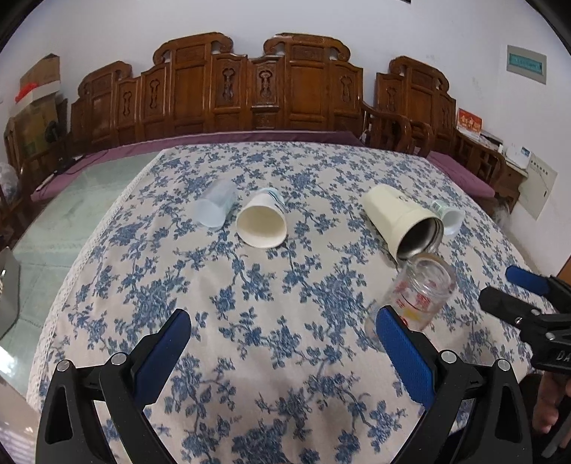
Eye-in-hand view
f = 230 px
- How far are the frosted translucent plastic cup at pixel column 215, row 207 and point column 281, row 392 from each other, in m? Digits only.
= 0.268
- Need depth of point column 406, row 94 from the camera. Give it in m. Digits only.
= 1.185
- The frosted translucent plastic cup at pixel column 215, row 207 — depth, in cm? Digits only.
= 33.8
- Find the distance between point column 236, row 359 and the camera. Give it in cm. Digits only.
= 20.3
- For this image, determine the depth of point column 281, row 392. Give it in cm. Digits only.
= 17.9
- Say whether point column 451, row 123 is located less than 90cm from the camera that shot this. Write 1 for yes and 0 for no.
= 0
